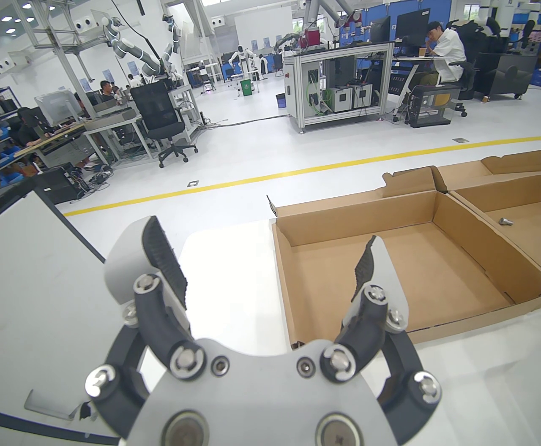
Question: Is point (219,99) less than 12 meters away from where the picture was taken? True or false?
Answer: True

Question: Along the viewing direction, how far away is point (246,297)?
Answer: 0.3 meters

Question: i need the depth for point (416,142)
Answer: 2.2 meters

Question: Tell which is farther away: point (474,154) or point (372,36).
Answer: Point (372,36)

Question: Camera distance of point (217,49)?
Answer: 5.5 meters

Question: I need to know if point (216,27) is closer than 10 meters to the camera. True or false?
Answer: True

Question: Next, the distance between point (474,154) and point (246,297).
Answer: 2.7 meters

